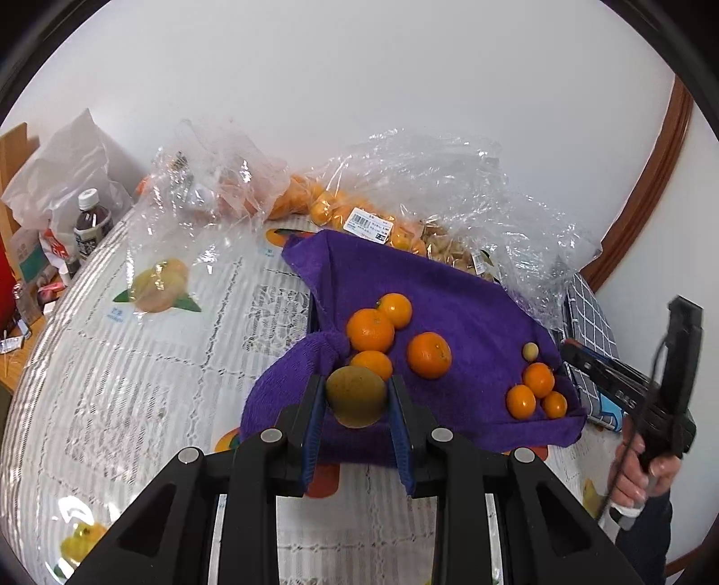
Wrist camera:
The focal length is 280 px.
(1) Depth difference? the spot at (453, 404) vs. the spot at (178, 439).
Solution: 91 mm
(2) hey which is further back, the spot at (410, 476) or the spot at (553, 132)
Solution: the spot at (553, 132)
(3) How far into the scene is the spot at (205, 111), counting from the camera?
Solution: 295 mm
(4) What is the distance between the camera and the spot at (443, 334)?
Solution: 289 mm
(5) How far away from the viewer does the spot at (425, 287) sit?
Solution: 329 mm
